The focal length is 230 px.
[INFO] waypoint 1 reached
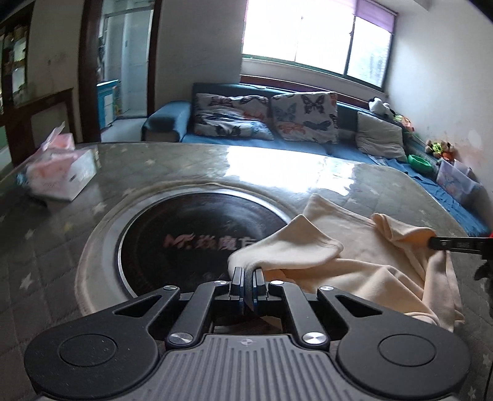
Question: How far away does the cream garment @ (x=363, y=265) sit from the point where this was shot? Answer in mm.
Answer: 215 mm.

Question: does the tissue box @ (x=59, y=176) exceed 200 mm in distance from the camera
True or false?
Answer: True.

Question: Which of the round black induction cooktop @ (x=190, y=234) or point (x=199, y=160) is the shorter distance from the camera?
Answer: The round black induction cooktop @ (x=190, y=234).

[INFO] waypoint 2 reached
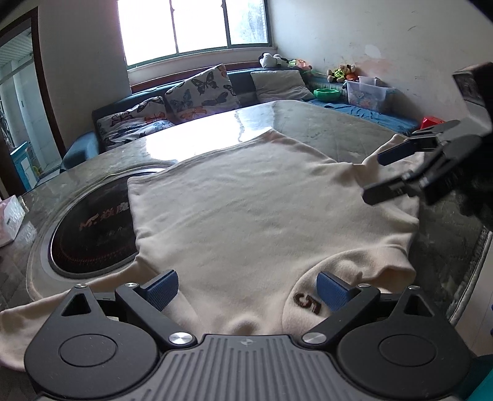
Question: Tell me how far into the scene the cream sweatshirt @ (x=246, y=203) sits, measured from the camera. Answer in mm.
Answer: 257 mm.

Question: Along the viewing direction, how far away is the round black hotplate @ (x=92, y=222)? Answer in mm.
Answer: 276 mm.

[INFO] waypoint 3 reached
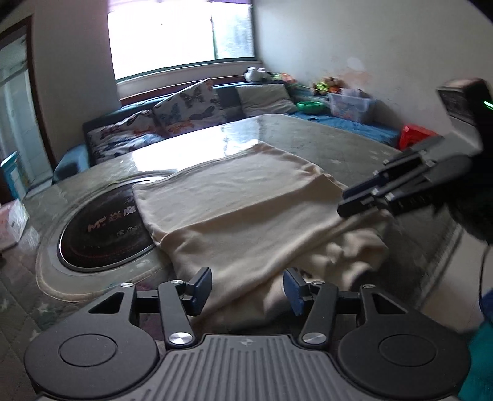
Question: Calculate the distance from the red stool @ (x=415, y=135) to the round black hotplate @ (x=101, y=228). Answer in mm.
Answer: 1879 mm.

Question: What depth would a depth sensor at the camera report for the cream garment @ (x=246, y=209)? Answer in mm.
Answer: 260 mm.

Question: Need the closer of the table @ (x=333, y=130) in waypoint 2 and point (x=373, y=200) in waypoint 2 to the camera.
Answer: Point (x=373, y=200) in waypoint 2.

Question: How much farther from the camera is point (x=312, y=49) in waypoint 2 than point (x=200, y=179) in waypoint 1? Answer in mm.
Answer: 1710 mm.

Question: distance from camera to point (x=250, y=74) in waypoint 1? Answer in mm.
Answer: 2209 mm.

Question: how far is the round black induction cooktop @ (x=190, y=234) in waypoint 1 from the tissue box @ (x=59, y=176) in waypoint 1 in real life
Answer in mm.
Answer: 246 mm.

